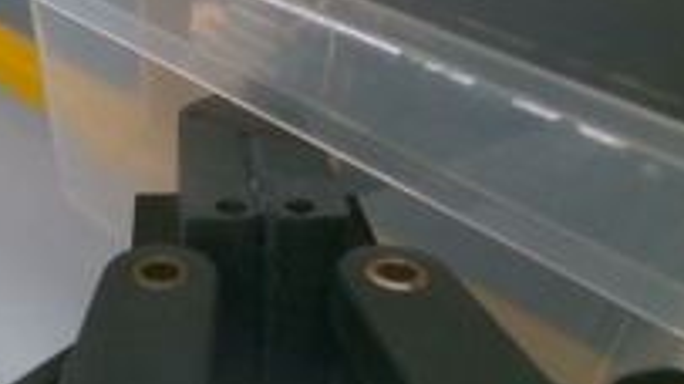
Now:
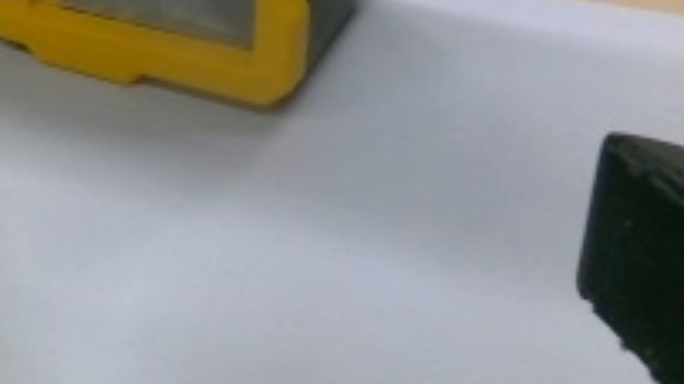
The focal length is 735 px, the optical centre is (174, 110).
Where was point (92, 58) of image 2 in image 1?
hidden
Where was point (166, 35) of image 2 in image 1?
hidden
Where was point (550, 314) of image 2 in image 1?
out of view
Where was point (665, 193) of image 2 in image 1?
on the gripper
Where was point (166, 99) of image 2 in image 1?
hidden
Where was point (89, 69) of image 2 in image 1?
hidden
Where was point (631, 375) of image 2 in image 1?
out of view
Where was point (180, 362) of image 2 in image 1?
out of view
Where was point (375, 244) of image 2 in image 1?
out of view
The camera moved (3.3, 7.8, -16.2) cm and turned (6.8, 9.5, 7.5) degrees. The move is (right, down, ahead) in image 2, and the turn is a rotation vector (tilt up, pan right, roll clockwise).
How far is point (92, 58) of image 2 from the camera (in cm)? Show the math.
Same point in image 1: hidden, so can't triangulate
Depth ≈ 33.9 cm
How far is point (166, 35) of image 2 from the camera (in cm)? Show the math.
Same point in image 1: hidden, so can't triangulate
Depth ≈ 32.6 cm
